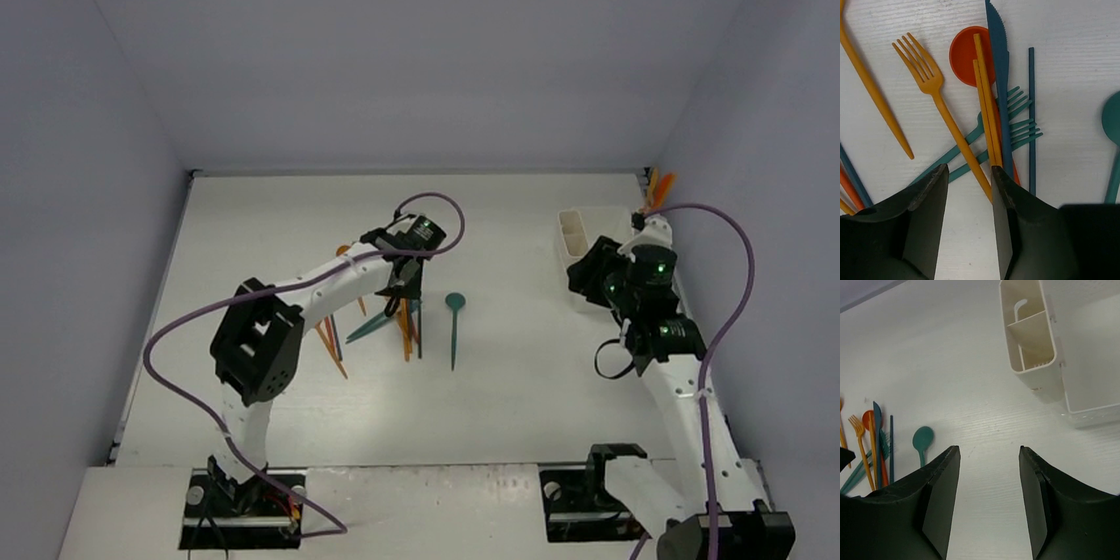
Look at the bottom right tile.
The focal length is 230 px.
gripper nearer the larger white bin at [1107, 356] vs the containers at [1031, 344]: the containers
